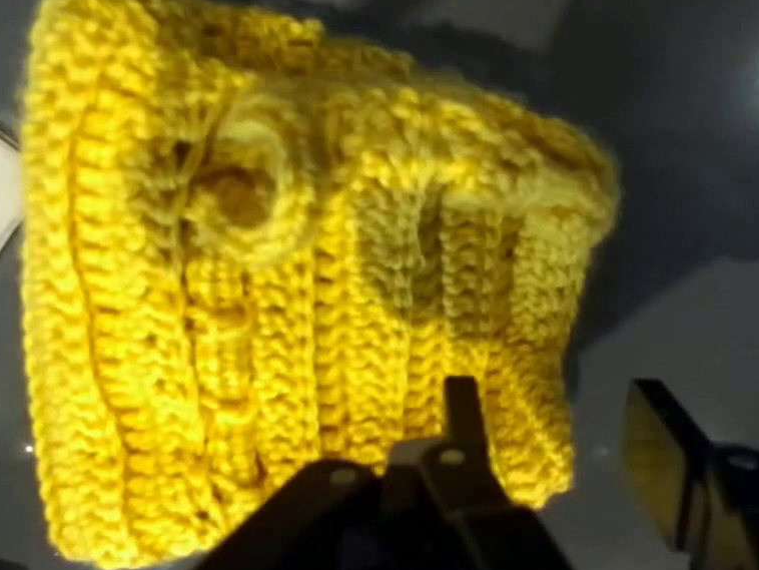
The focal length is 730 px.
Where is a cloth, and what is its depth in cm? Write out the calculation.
Pixel: (306, 322)
Opposite edges: (21, 281), (584, 281)
Apparent size = 584 - 21 = 563 px
True size ≈ 13.4 cm
Distance = focal length · true size / apparent size = 730 · 13.4 / 563 = 17.4 cm
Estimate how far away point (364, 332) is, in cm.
17.4
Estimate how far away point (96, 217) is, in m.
0.16
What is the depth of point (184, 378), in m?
0.17
